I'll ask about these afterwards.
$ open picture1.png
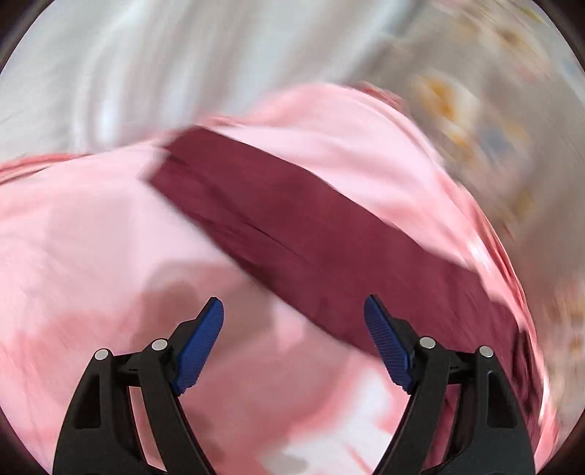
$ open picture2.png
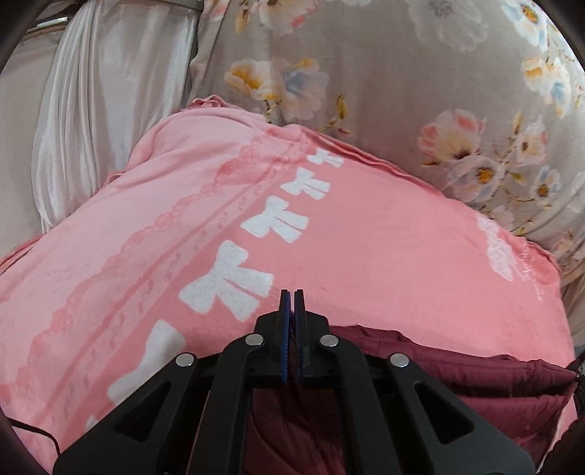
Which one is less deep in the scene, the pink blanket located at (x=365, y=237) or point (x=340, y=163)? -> The pink blanket located at (x=365, y=237) is nearer.
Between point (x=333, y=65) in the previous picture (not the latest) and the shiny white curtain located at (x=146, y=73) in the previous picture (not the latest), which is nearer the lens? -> Looks like the shiny white curtain located at (x=146, y=73) in the previous picture (not the latest).
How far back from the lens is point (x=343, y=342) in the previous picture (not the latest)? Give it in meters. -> 0.157 metres or so.
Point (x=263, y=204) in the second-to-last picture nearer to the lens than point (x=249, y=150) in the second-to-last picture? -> Yes
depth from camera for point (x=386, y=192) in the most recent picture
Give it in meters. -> 0.511 metres or so.
